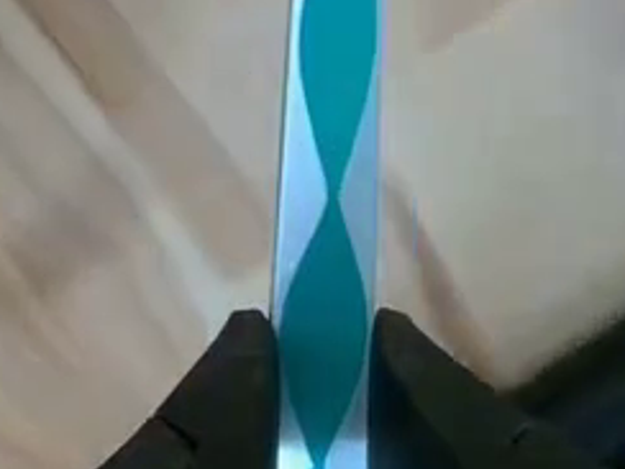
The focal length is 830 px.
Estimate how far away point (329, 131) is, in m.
0.099
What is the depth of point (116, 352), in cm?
19.6
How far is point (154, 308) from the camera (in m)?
0.194
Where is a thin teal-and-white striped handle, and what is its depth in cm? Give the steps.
Location: (331, 108)
Edge pixels: (283, 150), (378, 154)
Apparent size = sqrt((378 - 283)^2 + (154 - 150)^2) = 95 px
Physical size: about 1.1 cm
Depth = focal length * physical size / apparent size = 830 * 1.1 / 95 = 9.6 cm
